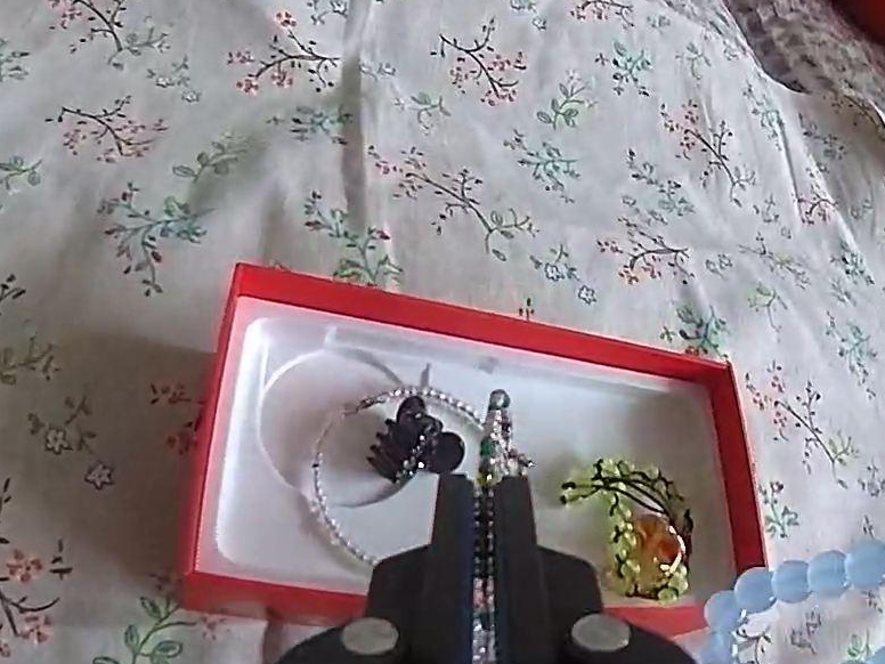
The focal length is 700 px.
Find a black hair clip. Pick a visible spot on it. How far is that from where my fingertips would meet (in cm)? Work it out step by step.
Where the fingertips would meet: at (478, 506), depth ≈ 13.1 cm
Black hair clip: at (411, 446), depth ≈ 19.9 cm
Ahead = object depth − fingertip depth = 19.9 − 13.1 = 6.8 cm
Right of the fingertips ≈ -1.9 cm
Down from the fingertips ≈ 0.0 cm
Distance = √(ahead² + right² + down²) = √(6.8² + (-1.9)² + 0.0²) = 7.1 cm
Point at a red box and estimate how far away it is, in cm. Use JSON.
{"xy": [202, 590], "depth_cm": 15.9}
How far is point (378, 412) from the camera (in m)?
0.213
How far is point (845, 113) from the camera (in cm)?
52.1
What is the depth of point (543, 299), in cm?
30.3
